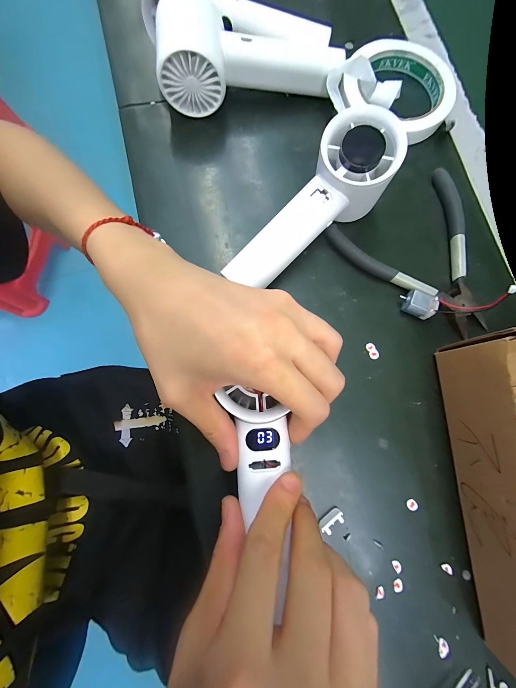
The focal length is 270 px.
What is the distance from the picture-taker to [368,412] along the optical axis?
21.4 cm

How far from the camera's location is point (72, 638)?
0.297 meters

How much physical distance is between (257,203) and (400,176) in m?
0.135

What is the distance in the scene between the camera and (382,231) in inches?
9.60

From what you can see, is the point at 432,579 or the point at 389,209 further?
the point at 389,209

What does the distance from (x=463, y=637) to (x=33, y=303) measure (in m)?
1.177

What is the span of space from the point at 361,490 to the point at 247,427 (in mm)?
111

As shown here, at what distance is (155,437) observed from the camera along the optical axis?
0.352m

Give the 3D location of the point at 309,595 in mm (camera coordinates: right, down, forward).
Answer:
(21, 104, 112)

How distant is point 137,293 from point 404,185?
0.257 m

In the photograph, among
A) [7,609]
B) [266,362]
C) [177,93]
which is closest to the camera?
[266,362]

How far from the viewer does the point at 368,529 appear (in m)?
0.198

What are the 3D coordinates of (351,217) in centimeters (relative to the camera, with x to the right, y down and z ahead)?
(8.2, -11.1, 23.6)

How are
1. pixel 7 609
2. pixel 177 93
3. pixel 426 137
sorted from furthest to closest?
pixel 426 137, pixel 177 93, pixel 7 609

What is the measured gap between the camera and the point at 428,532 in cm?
19.8

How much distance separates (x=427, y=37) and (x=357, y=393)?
15.02 inches

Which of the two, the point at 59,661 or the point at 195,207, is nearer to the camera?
the point at 195,207

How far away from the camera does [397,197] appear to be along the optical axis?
24.7cm

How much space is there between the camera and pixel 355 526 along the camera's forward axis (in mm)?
197

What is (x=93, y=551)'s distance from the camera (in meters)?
0.312

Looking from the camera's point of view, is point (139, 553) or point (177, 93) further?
point (139, 553)

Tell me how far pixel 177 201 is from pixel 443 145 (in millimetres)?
260

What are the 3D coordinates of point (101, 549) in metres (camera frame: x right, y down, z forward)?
(-0.184, 0.240, 0.315)
